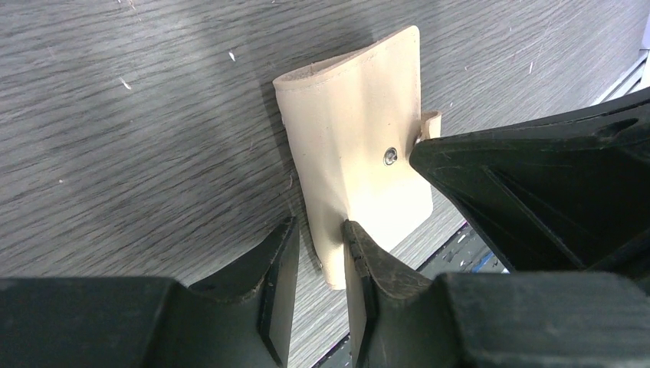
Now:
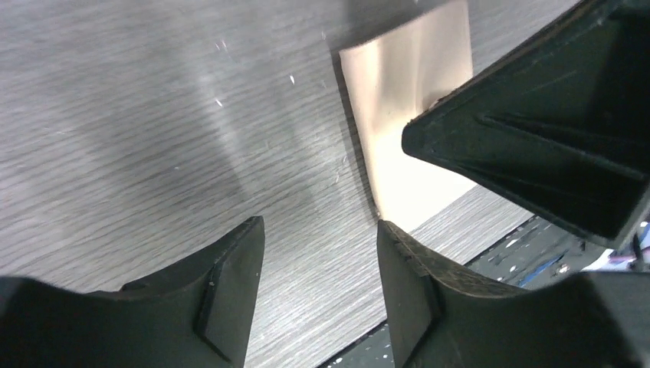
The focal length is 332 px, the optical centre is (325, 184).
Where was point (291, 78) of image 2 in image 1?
[231, 54]
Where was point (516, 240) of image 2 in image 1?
[465, 235]
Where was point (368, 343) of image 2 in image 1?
[327, 366]
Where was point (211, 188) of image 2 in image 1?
[121, 207]
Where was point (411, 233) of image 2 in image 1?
[372, 239]
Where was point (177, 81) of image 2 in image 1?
[52, 48]
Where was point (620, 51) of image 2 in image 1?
moved
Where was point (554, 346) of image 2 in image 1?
on the gripper
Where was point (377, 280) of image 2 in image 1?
[337, 296]
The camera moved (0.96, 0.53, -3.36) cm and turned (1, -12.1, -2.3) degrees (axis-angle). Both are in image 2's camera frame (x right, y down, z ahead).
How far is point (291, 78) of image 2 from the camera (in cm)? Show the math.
In image 1: (231, 54)
Lens distortion: small
With the camera's turn undone = (231, 54) rotated by (-1, 12.1, 2.3) degrees = (309, 63)
Shift in x = 309 - 291 = 18 px
Pixels from centre = 309 - 325 = -16 px
Depth = (focal length · move right - pixels from centre · move ahead) / shift = (332 · 0.96 - (-16) · (-3.36)) / 18 = (318.72 - 53.76) / 18 = 264.96 / 18 = 14.7 cm
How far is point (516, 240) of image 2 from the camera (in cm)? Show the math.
In image 1: (465, 235)
Lens distortion: small
With the camera's turn undone = (465, 235) rotated by (-1, 12.1, 2.3) degrees = (555, 255)
Shift in x = 555 - 516 = 39 px
Pixels from centre = 555 - 325 = 230 px
Depth = (focal length · move right - pixels from centre · move ahead) / shift = (332 · 0.96 - 230 · (-3.36)) / 39 = (318.72 - (-772.8)) / 39 = 1091.52 / 39 = 28.0 cm
